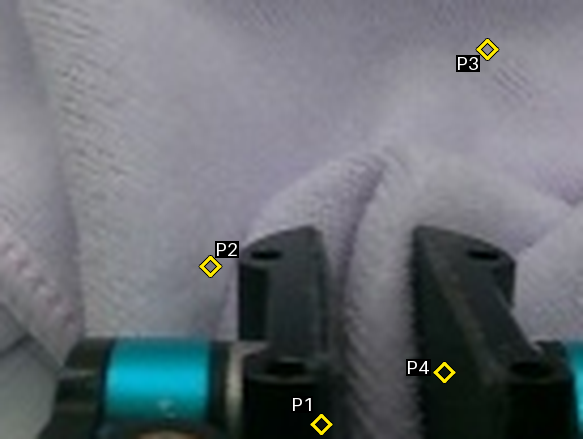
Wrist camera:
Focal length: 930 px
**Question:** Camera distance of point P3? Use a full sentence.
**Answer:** The photo places point P3 at a depth of 5.3 inches.

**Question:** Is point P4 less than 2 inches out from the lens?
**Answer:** No.

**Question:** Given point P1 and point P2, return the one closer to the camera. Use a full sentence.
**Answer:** Between point P1 and point P2, the one more in the foreground is point P1.

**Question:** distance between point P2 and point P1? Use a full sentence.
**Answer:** The distance separating point P2 and point P1 is roughly 1.4 inches.

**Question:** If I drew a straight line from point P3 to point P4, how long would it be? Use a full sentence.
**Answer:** Measured point to point, point P3 and point P4 are 2.5 inches apart.

